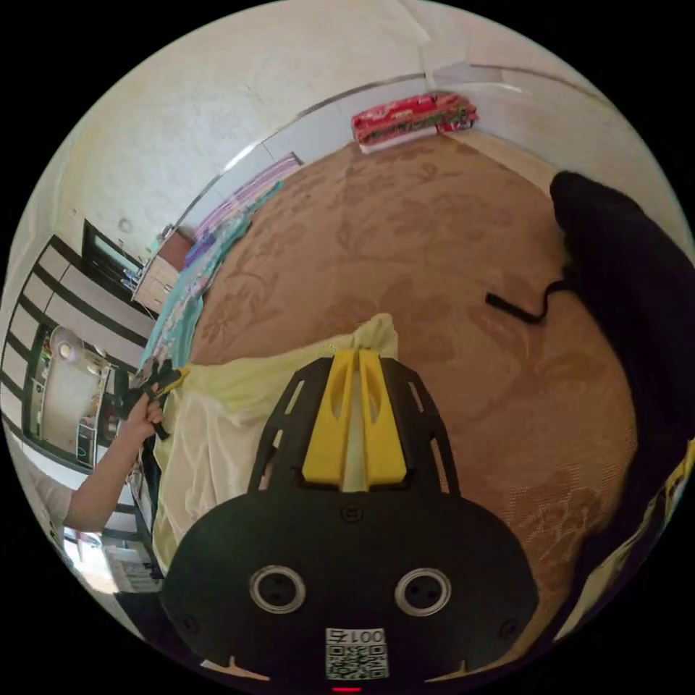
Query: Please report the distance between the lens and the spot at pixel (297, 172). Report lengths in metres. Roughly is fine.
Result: 1.08m.
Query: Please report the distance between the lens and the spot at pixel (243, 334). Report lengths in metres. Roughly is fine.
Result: 0.42m.
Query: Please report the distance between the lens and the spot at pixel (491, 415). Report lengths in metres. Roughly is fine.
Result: 0.17m.
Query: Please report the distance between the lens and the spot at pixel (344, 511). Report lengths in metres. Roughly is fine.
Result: 0.05m.
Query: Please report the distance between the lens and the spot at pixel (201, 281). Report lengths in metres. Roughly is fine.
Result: 0.79m.
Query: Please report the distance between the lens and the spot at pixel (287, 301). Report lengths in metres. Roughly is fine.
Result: 0.39m.
